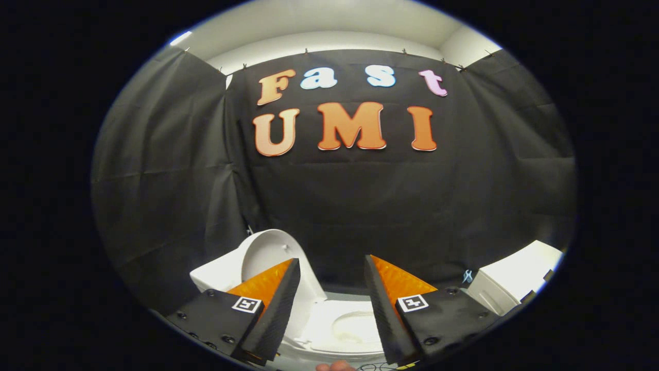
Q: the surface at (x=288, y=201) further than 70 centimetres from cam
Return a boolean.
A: true
